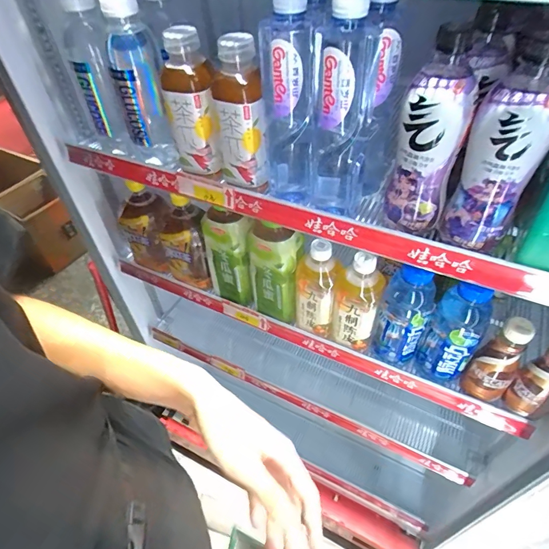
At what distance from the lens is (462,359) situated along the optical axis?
1.797 feet

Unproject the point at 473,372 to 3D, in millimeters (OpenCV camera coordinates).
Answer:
(283, 139, 553)

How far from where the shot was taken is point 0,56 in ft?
1.75

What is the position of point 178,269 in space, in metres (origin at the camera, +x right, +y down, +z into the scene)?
(-0.180, -0.010, 0.728)

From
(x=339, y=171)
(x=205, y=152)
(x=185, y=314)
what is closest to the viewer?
(x=339, y=171)

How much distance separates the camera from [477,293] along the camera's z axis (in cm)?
46.8

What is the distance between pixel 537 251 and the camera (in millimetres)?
377

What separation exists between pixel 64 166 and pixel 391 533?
118.5cm

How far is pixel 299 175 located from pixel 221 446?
0.34 m

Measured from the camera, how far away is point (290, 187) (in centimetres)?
51.6

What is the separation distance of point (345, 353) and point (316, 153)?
13.18 inches

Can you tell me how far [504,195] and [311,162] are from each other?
8.48 inches

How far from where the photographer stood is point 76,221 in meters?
0.74

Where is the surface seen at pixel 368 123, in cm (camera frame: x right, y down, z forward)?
(10.8, -17.4, 44.8)

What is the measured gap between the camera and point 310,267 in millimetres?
583

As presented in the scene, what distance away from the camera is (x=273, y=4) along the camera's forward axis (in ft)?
1.23

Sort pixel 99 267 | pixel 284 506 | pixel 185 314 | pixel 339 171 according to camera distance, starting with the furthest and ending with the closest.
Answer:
1. pixel 185 314
2. pixel 99 267
3. pixel 339 171
4. pixel 284 506

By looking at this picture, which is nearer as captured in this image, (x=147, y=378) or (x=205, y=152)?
(x=147, y=378)

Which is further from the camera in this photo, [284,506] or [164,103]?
[164,103]

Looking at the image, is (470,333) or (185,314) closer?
(470,333)

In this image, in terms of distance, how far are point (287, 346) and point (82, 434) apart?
0.66 m

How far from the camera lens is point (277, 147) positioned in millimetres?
495

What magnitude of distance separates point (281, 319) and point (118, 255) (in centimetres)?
40.2
